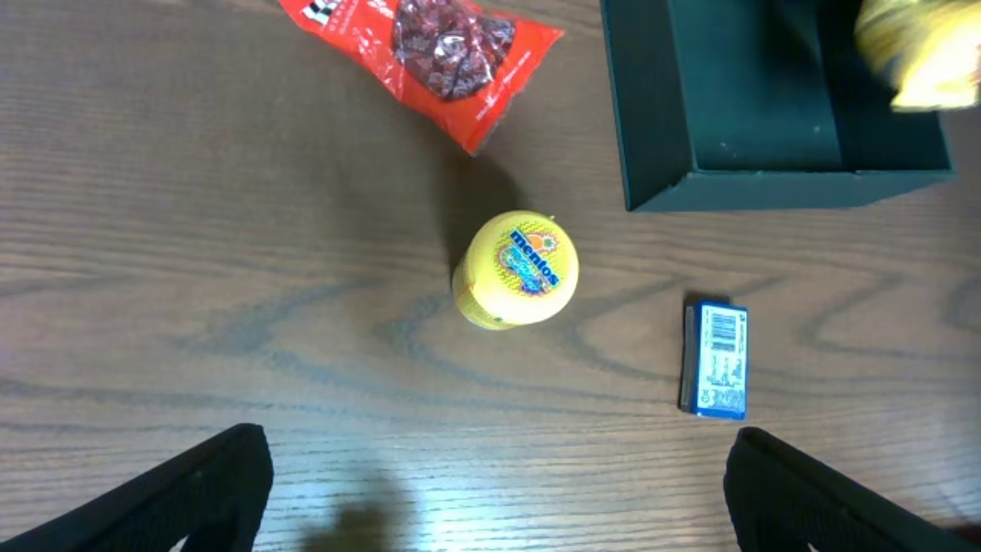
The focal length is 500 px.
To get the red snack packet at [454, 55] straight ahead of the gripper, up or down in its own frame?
up
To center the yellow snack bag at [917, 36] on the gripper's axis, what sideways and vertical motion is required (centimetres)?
21.5 right, 7.1 up
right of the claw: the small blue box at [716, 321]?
yes
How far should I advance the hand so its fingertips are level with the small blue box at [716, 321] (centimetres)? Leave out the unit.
21.7
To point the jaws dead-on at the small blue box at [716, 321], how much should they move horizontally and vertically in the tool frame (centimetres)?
15.0 right, 10.2 down
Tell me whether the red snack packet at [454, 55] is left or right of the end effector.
left
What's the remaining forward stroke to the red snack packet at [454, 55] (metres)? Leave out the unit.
0.278
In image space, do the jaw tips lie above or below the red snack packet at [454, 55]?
below
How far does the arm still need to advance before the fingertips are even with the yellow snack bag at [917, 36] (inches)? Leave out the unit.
8.2
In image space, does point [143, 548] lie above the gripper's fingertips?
no
